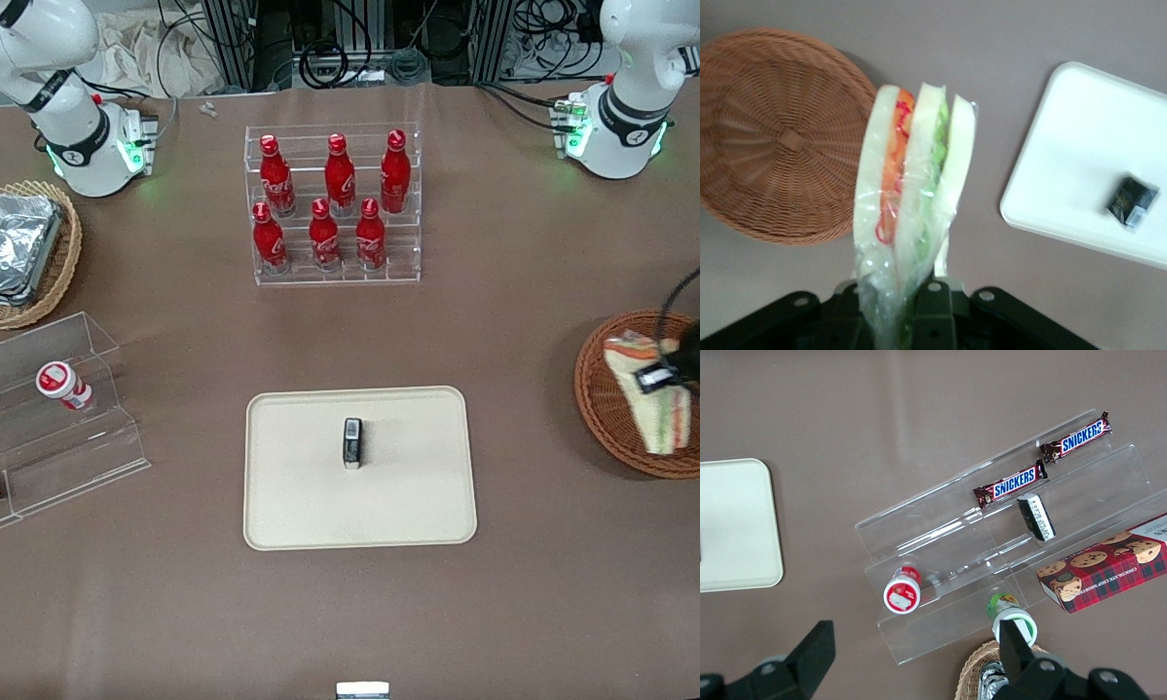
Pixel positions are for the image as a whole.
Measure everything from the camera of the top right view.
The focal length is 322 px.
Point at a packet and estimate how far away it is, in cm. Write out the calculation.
Pixel: (1132, 200)
Edge pixels: (1119, 221), (1141, 183)
Apparent span = √((1141 − 1119)² + (221 − 183)²) = 44 px
Real span ≈ 6.7 cm
Distance = focal length × real span ÷ apparent span = 322 × 6.7 ÷ 44 = 49.0 cm
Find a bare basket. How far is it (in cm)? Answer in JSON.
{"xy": [772, 131], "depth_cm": 45.7}
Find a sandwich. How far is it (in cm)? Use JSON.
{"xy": [912, 193], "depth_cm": 12.6}
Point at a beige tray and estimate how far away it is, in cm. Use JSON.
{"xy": [1078, 176], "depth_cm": 51.3}
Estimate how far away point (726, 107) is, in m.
0.444
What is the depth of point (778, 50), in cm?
40.0
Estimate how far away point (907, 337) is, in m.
0.107
